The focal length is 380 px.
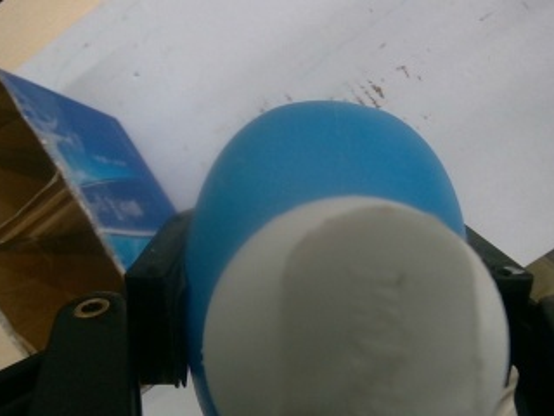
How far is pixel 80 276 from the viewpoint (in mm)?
359

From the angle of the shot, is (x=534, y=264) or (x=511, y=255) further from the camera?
(x=534, y=264)

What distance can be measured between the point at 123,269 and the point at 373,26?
0.343 meters

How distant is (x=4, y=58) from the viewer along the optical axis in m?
0.448

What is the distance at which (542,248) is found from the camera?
392mm

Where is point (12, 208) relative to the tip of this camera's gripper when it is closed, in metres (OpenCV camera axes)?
(-0.248, -0.007, 0.222)

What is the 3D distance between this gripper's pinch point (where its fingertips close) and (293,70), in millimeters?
332

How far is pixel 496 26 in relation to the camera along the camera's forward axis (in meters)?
0.388

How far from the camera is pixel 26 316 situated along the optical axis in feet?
0.930

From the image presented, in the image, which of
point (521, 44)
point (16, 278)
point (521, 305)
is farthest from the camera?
point (521, 44)

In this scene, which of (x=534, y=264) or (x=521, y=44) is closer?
(x=521, y=44)

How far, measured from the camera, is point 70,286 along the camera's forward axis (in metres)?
0.339

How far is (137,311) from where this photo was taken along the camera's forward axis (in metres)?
0.074

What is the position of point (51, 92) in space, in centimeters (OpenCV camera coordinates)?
(-18.9, -9.6, 30.9)

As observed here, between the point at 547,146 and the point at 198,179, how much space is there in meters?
0.370

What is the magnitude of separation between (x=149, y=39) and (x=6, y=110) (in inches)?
6.94

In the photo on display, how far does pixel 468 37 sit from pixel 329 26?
144mm

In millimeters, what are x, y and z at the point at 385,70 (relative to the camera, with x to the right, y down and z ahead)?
(114, -146, 398)

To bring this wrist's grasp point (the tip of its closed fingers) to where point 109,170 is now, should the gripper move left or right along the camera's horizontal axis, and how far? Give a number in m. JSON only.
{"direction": "left", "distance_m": 0.153}

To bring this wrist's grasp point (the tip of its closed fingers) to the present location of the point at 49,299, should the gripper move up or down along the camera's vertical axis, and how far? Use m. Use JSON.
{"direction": "down", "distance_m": 0.069}

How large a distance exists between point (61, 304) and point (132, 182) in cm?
12.2

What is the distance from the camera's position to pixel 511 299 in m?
0.076

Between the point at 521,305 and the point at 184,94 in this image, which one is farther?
the point at 184,94

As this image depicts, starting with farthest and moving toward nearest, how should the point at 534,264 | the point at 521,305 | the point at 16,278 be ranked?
the point at 534,264 > the point at 16,278 > the point at 521,305

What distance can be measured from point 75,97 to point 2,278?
23.1cm

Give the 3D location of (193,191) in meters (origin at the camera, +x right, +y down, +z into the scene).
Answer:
(-0.094, -0.018, 0.419)

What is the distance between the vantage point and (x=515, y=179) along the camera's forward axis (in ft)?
1.285
